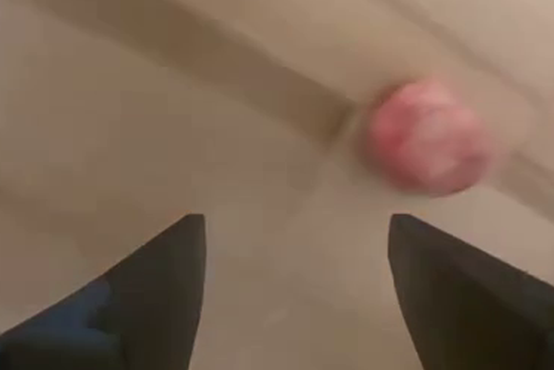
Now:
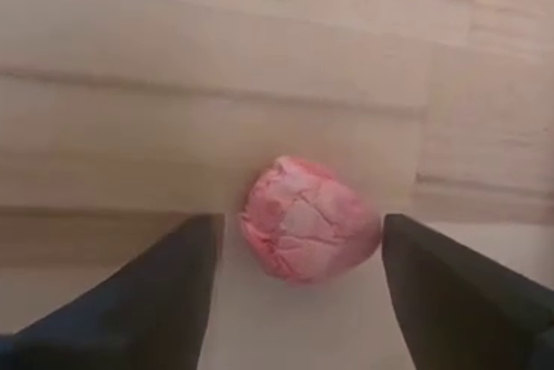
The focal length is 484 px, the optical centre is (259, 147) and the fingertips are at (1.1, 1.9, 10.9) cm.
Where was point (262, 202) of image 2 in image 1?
[402, 103]
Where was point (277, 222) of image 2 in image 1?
[409, 124]
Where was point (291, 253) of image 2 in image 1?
[414, 154]
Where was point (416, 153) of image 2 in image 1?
[526, 130]
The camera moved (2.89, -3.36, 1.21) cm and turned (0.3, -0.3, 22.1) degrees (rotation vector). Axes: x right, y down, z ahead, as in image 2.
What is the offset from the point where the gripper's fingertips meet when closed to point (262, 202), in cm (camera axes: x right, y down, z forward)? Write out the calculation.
Match in image 1: (402, 103)
Lens distortion: small
Corrected for the turn = (402, 103) rotated by (-0.3, 0.3, -22.1) degrees = (378, 54)
Disparity in y = 54 - 202 = -148 px
Pixels from centre = 54 - 147 = -93 px
Depth = (focal length * move down - pixels from centre * move ahead) / disparity = (484 * (-3.36) - (-93) * 1.21) / (-148) = (-1626.24 - (-112.53)) / (-148) = -1513.71 / (-148) = 10.2 cm
Right of the camera = (x - centre x) * depth / focal length = (262 - 259) * 10.2 / 484 = 0.1 cm
Down from the camera = (y - centre y) * depth / focal length = (202 - 147) * 10.2 / 484 = 1.2 cm
Offset = (right, down, depth) - fingertips = (0.1, 1.2, 10.2) - (1.1, 1.9, 10.9) = (-1.0, -0.7, -0.7) cm
Would closing now pinch that exact spot? yes
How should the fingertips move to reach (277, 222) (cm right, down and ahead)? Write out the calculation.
Match in image 1: (409, 124)
Lens distortion: small
Corrected for the turn = (409, 124) rotated by (-0.3, 0.3, -22.1) degrees = (392, 71)
Disparity in y = 71 - 222 = -151 px
Pixels from centre = 71 - 147 = -76 px
Depth = (focal length * move down - pixels from centre * move ahead) / disparity = (484 * (-3.36) - (-76) * 1.21) / (-151) = (-1626.24 - (-91.96)) / (-151) = -1534.28 / (-151) = 10.2 cm
Right of the camera = (x - centre x) * depth / focal length = (277 - 259) * 10.2 / 484 = 0.4 cm
Down from the camera = (y - centre y) * depth / focal length = (222 - 147) * 10.2 / 484 = 1.6 cm
Offset = (right, down, depth) - fingertips = (0.4, 1.6, 10.2) - (1.1, 1.9, 10.9) = (-0.7, -0.3, -0.7) cm
Would closing now pinch that exact spot? yes
